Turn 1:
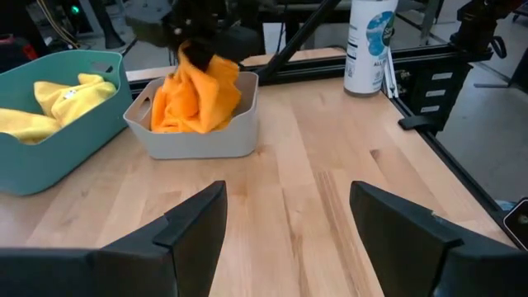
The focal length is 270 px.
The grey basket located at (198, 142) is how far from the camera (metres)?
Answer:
0.398
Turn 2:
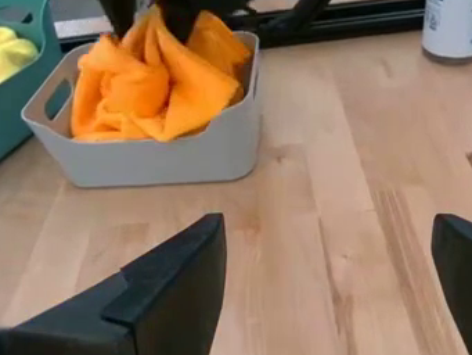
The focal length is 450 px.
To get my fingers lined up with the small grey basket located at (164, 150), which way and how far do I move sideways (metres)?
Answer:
left: 0.117
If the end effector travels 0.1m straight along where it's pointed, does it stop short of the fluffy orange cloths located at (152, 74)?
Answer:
Yes
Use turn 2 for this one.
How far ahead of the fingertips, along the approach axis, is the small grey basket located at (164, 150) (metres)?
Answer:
0.255
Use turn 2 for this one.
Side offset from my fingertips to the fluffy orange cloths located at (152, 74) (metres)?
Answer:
left: 0.125
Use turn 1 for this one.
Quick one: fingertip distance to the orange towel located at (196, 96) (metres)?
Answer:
0.298
